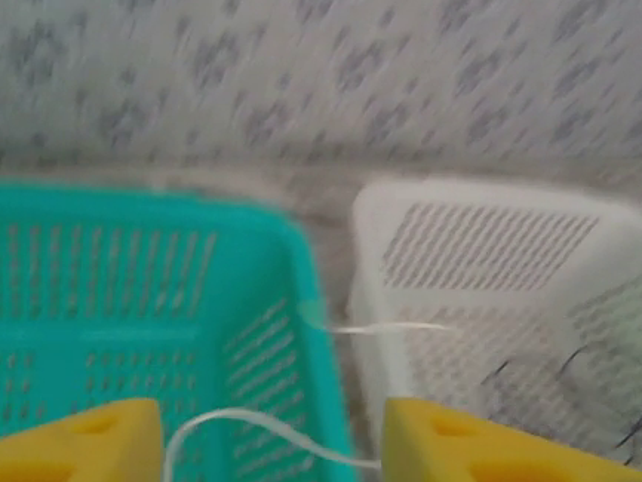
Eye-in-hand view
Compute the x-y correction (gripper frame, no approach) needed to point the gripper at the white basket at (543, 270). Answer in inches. right by 8.5, down by 6.5
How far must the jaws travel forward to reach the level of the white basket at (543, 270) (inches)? 12.8
